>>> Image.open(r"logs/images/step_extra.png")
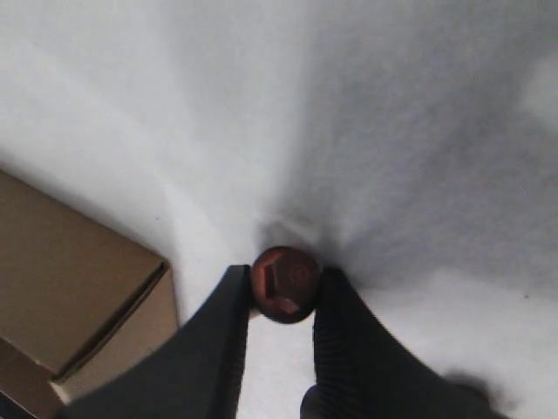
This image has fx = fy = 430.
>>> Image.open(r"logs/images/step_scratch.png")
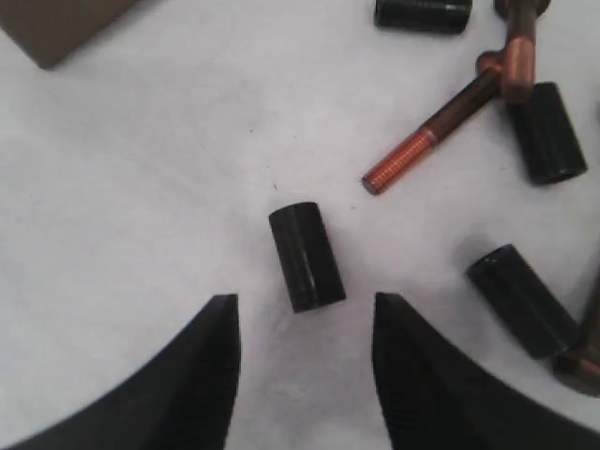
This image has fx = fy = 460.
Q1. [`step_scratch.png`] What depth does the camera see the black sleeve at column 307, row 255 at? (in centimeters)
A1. It's 15.5 cm away.

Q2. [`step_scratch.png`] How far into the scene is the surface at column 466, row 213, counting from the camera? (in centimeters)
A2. I'd estimate 17.8 cm.

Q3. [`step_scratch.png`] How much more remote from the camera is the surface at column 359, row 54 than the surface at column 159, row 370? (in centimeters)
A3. By about 11.4 cm.

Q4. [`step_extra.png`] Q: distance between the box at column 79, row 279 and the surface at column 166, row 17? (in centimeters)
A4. About 9.5 cm.

